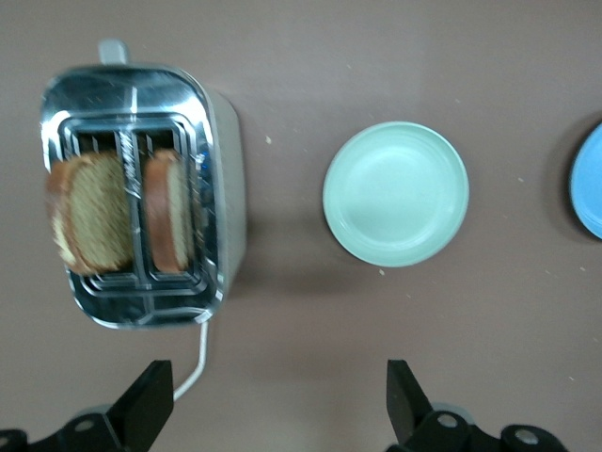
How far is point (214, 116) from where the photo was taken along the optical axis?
335 millimetres

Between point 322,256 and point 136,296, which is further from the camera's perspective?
point 322,256

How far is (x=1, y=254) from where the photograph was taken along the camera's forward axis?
1.714 feet

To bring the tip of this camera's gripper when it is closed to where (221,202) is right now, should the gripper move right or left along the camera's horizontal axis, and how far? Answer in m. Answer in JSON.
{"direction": "left", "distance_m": 0.068}

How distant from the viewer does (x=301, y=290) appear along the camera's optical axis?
21.71 inches

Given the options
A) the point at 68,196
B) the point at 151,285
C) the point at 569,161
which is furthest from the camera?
the point at 569,161

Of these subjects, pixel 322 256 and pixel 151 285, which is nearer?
pixel 151 285

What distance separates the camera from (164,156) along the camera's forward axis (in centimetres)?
31.1

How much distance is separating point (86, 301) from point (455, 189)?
468mm

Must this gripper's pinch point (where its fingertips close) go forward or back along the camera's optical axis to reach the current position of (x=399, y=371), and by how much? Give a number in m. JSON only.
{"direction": "back", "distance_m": 0.024}

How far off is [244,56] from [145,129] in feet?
0.714

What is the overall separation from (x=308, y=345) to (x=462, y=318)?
0.246 m

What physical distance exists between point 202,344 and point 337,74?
439 mm

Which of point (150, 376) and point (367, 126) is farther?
point (367, 126)

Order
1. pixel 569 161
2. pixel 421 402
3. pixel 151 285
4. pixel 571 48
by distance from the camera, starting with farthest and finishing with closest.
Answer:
pixel 569 161
pixel 571 48
pixel 151 285
pixel 421 402

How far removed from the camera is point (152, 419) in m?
0.132

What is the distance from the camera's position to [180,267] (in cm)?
31.7

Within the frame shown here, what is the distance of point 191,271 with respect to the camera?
1.155 ft

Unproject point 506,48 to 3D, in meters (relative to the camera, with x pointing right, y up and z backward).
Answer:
(0.271, 0.242, -0.483)

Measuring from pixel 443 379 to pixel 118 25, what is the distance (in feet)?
2.297

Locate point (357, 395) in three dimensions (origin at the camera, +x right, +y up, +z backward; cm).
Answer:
(8.8, -27.3, -59.6)

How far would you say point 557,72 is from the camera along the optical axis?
49.2cm

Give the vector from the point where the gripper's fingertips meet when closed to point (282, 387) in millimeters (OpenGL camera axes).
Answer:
(-24, -193, -424)

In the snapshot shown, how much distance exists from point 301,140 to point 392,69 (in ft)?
0.505

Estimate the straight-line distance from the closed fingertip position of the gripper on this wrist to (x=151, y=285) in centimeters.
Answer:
23.2

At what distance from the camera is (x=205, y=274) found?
1.159 feet

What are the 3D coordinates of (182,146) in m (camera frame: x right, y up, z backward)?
(-0.109, 0.074, -0.323)
